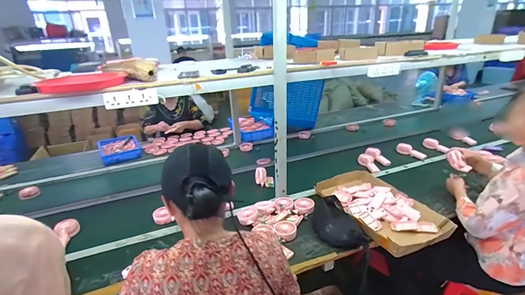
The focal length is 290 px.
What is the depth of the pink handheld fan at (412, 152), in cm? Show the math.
Edge pixels: (396, 146), (427, 156)
Real size ≈ 19.2 cm
Size in pixels = √((427 - 396)² + (156 - 146)²) = 33 px
Depth = focal length · real size / size in pixels = 290 · 19.2 / 33 = 168.7 cm
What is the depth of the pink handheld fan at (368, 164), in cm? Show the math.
Edge pixels: (358, 155), (380, 171)
Real size ≈ 14.9 cm
Size in pixels = √((380 - 358)² + (171 - 155)²) = 27 px
Depth = focal length · real size / size in pixels = 290 · 14.9 / 27 = 160.0 cm
